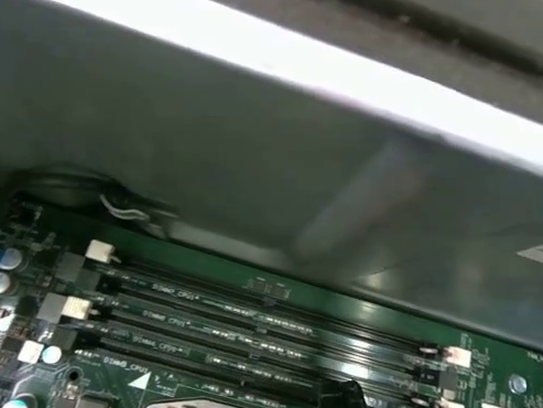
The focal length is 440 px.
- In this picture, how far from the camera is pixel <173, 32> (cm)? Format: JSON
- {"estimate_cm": 3.7}
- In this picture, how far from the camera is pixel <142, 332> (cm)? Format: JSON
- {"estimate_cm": 16.6}
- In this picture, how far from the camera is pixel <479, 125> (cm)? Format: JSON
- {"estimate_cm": 3.9}
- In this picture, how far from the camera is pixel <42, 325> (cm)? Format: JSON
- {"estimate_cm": 16.2}
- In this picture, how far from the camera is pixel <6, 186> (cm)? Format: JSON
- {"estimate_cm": 14.9}
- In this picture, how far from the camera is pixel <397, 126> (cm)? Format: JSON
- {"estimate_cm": 3.8}
